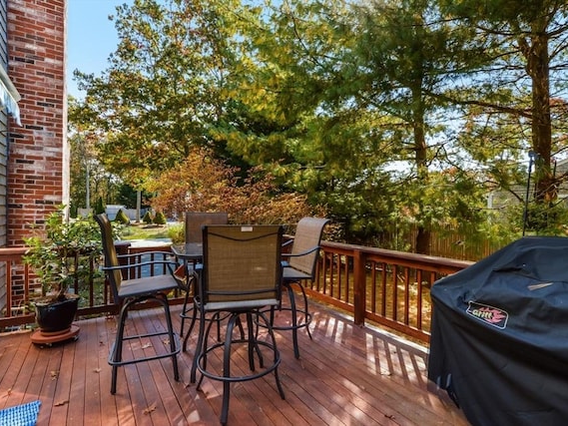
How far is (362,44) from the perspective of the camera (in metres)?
4.22

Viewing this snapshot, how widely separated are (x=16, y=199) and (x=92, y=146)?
10.7 m

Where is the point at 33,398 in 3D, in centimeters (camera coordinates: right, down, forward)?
(-162, 120, 241)

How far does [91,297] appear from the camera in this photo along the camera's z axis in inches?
156

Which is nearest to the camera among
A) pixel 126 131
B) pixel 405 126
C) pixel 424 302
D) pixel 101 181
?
pixel 405 126

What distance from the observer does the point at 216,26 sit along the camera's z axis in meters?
11.2

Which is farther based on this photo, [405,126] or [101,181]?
[101,181]

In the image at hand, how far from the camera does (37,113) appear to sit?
182 inches

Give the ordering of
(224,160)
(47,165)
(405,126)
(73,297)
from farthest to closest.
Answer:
(224,160)
(405,126)
(47,165)
(73,297)

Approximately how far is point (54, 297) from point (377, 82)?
4194 millimetres

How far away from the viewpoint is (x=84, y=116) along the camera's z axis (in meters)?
12.0

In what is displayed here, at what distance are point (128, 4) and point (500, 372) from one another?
13.5 meters

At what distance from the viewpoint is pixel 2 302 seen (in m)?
4.26

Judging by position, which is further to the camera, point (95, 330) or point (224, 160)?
point (224, 160)

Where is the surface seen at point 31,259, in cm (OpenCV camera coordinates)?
(-228, 42, 335)

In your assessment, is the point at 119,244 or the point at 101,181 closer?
the point at 119,244

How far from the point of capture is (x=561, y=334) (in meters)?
1.48

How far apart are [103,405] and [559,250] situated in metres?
2.78

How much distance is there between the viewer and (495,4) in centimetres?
355

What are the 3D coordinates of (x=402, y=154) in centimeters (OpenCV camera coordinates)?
(208, -103, 634)

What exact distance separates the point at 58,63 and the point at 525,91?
613 centimetres

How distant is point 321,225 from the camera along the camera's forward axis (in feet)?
10.6

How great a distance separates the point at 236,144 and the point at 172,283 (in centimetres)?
508
